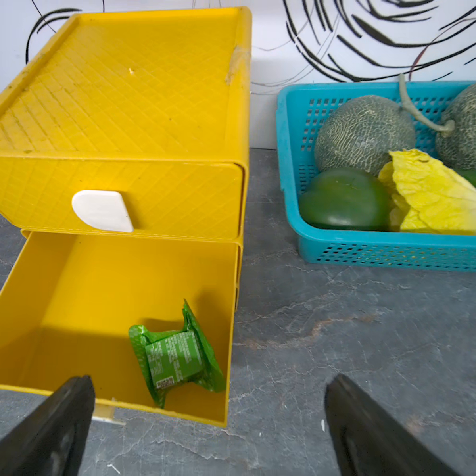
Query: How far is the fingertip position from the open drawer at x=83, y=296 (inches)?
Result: 8.1
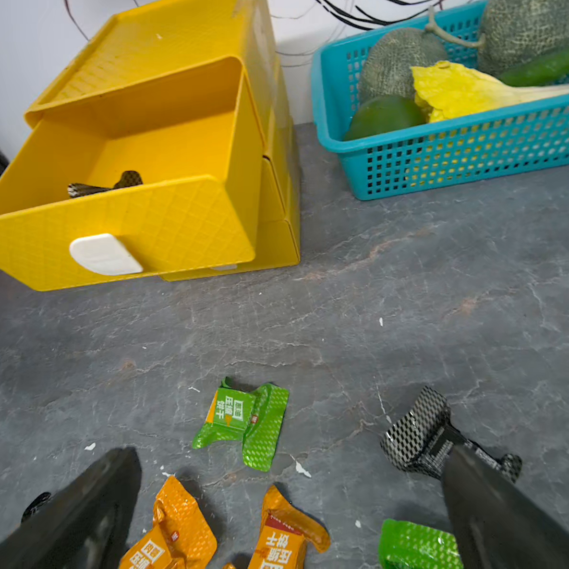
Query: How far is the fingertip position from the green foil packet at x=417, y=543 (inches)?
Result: 7.3
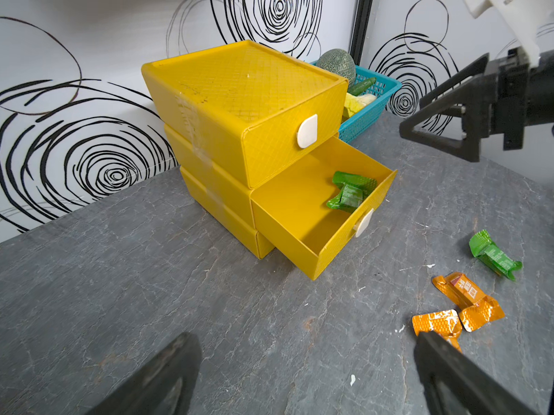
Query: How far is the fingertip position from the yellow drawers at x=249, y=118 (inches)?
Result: 8.2
